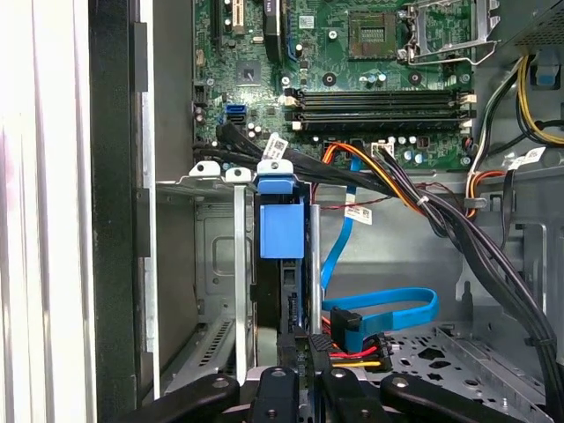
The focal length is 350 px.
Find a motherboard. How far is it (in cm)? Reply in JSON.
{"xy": [315, 72], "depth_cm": 30.9}
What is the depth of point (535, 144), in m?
0.31
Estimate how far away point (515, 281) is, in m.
0.21
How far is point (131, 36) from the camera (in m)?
0.16
